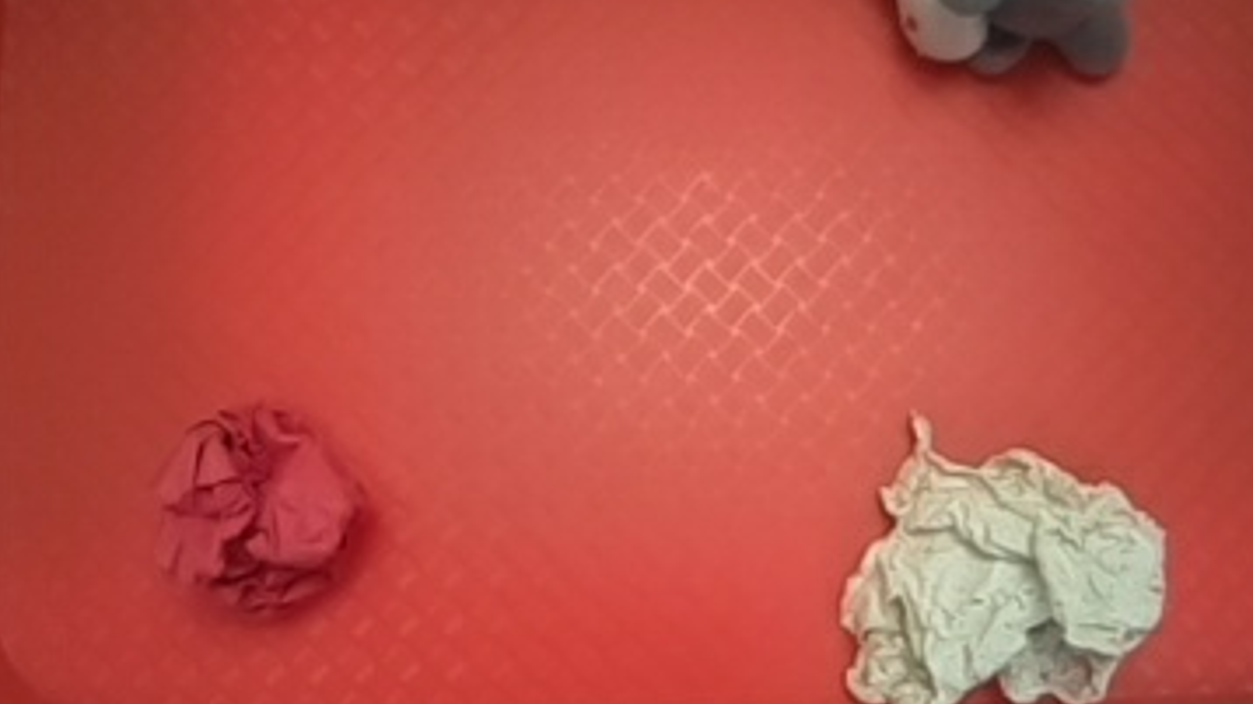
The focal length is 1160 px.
Query: If I exchange the positions of the white paper wad seen at (1009,576) and the red cloth wad seen at (257,502), which way does the red cloth wad seen at (257,502) travel in this photo, right or left?
Result: right
Query: After a quarter turn to the left, which edge would the white paper wad seen at (1009,576) be closer to, the top or bottom?
Result: top
